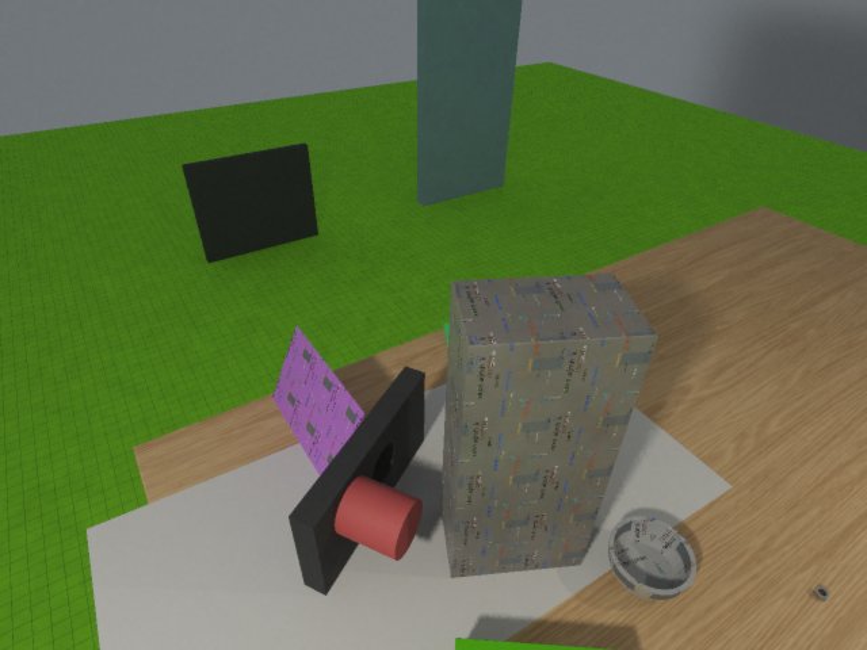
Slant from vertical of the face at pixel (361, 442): 90 deg
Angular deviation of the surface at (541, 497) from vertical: 0 deg
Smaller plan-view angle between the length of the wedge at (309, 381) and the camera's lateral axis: 56 deg
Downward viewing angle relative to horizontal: 37 deg
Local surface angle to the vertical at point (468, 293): 90 deg
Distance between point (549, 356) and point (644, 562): 26.3 cm
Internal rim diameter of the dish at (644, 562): 6.1 cm
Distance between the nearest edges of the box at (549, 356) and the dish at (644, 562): 1.9 cm
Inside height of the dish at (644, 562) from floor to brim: 2.4 cm
